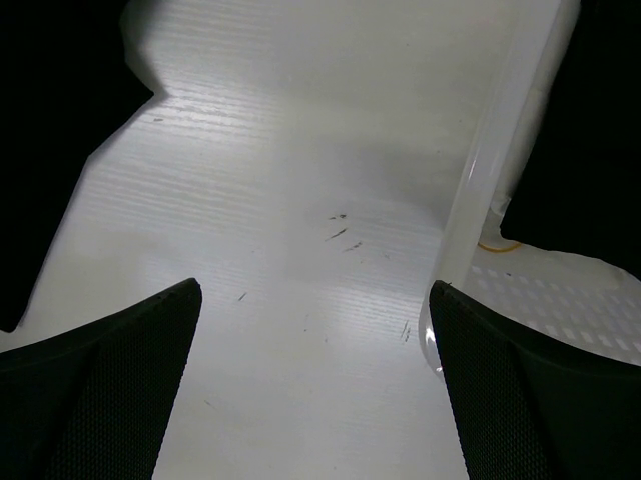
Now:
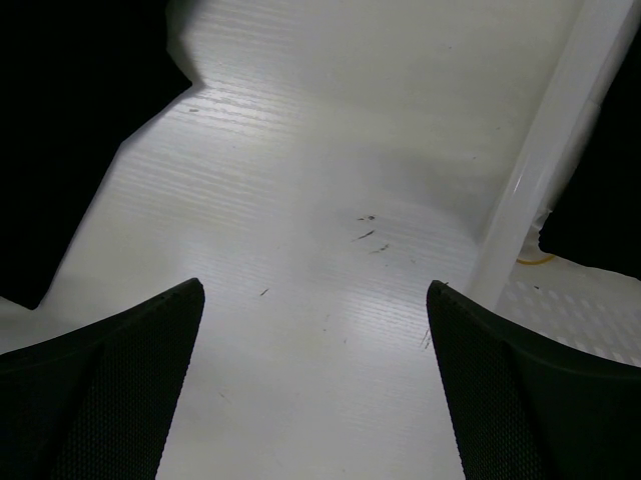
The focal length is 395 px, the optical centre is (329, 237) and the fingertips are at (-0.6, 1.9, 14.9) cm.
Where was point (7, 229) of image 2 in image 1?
out of view
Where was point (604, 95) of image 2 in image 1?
[551, 83]
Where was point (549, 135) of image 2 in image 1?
[497, 125]
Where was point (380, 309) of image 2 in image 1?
[358, 306]
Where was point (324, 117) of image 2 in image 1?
[289, 119]
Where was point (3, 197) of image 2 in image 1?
out of view
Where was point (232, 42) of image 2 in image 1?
[192, 50]
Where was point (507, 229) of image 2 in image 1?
[465, 218]
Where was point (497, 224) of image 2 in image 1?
[455, 214]
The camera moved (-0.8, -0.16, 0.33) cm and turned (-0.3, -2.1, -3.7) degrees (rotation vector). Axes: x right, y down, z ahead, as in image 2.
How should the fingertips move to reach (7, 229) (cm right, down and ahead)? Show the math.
Same point in image 1: out of view, so can't triangulate
Estimated depth ≈ 26.4 cm
Right of the camera ≈ -21.9 cm
Down from the camera ≈ -0.5 cm
From the fingertips = (right, down, depth) − fingertips = (-21.9, -0.5, 26.4) − (-0.6, 1.9, 14.9) = (-21.3, -2.4, 11.5) cm
Between the fingers? no
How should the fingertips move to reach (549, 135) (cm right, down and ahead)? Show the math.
Same point in image 1: (497, 125)
Lens distortion: small
With the camera's turn undone = (497, 125) rotated by (0.3, 2.1, 3.7) degrees = (522, 133)
Shift in x = 522 − 549 = -27 px
Pixels from centre = 522 − 329 = 193 px
Depth = (focal length × move right − pixels from centre × move ahead) / shift = (395 × (-0.8) − 193 × 0.33) / (-27) = (-316 − 63.69) / (-27) = -379.69 / (-27) = 14.1 cm
Right of the camera ≈ 8.0 cm
Down from the camera ≈ -3.7 cm
From the fingertips = (right, down, depth) − fingertips = (8.0, -3.7, 14.1) − (-0.6, 1.9, 14.9) = (8.6, -5.6, -0.8) cm
Between the fingers? no
